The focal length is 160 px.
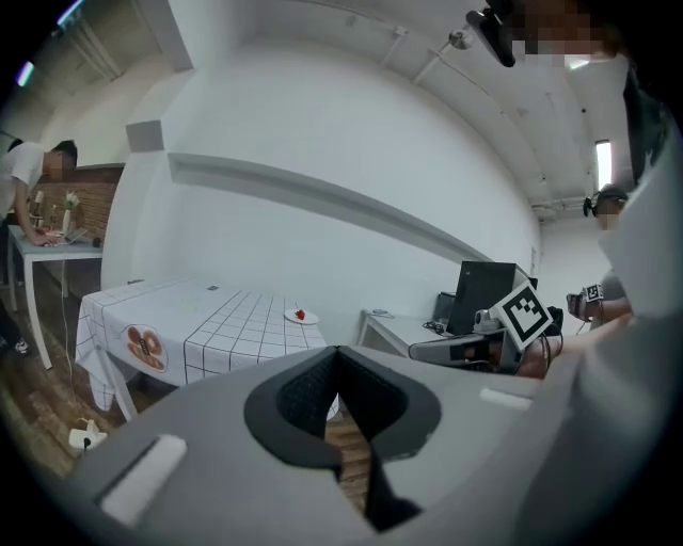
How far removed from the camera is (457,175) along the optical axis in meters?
1.122

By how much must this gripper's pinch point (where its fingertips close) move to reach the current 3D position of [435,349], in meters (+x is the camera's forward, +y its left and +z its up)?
(0.074, -0.119, -0.051)

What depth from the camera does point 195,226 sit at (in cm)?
78.7

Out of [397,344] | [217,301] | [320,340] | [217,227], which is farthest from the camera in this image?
[217,227]

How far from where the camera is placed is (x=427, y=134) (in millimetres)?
1012

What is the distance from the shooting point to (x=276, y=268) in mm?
949

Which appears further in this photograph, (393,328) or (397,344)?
(393,328)

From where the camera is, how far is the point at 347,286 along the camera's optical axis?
108.1cm

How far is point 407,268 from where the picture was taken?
1.199 metres

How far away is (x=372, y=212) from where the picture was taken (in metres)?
1.085

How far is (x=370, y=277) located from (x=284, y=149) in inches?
38.50

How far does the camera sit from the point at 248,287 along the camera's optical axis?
2.983ft

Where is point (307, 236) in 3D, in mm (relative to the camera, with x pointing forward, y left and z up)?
(982, 202, 218)

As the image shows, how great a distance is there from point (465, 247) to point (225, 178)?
6.609 feet

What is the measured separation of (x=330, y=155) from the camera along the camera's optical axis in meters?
0.831

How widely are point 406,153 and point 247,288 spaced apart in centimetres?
142.6

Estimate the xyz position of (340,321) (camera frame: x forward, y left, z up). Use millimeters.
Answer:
(1092, -5, -353)

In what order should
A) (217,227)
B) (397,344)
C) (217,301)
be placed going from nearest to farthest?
1. (217,301)
2. (397,344)
3. (217,227)

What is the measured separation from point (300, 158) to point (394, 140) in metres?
0.696

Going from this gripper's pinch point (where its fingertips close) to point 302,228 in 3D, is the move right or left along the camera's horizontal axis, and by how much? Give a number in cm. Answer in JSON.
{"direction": "left", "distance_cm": 24.2}

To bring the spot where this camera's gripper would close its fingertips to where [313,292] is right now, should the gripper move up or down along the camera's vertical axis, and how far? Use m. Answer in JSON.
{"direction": "down", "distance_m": 0.087}

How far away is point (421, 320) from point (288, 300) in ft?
3.295

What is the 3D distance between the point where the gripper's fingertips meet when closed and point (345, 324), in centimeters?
104.5

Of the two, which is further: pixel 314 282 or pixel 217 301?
pixel 314 282

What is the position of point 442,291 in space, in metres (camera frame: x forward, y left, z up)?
(1.334, -0.940, -0.190)

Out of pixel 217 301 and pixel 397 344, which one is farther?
pixel 397 344

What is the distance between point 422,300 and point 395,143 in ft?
4.085
